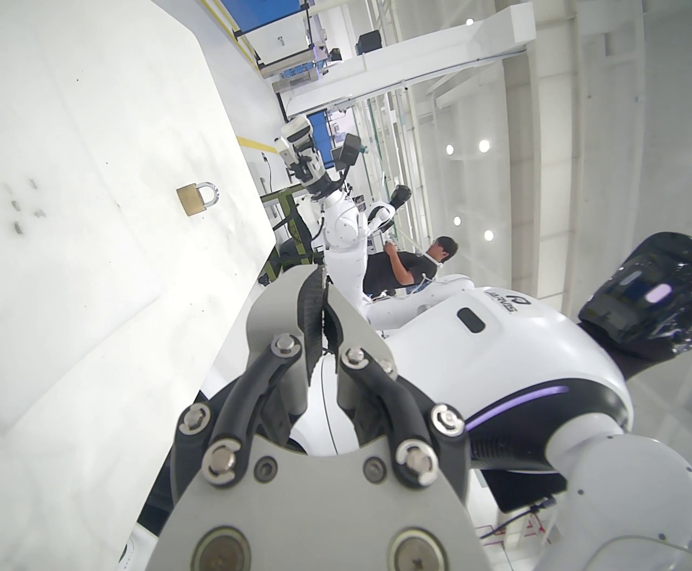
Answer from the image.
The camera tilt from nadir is 87°.
